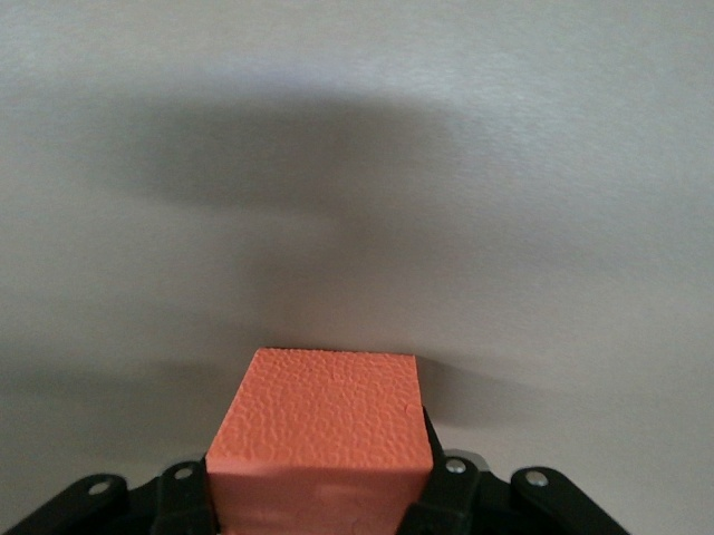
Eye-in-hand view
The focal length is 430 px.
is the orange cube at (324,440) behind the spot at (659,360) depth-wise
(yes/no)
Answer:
No.
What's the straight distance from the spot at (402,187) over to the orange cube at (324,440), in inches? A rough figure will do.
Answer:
3 in.
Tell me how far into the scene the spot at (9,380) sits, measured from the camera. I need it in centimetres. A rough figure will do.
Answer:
16 cm.
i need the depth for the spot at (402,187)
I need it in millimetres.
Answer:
136 mm.
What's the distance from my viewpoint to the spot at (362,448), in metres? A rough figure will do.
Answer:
0.12 m.
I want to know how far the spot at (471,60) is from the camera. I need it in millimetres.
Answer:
124 mm.
